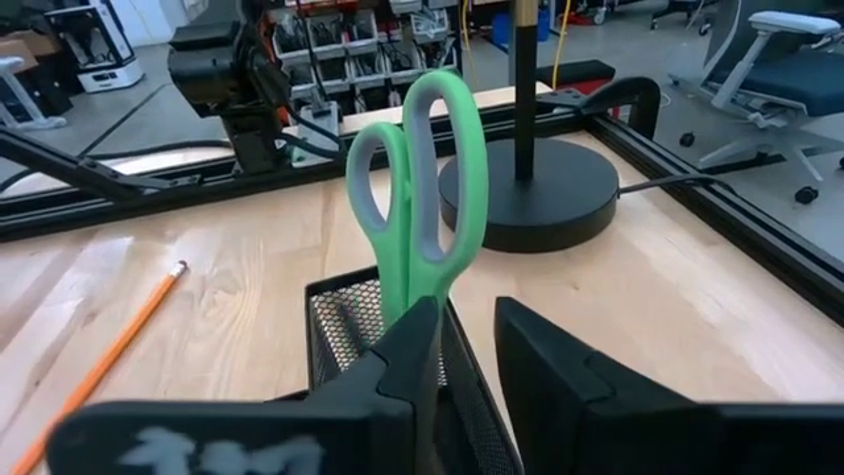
The fingertips would come level with the scissors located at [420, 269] after a forward move of 4 cm.
In the photo, the orange pencil is found to the left of the gripper.
The approach depth from the fingertips to the orange pencil is about 16 cm.
Measured against the claw, the scissors lie left.
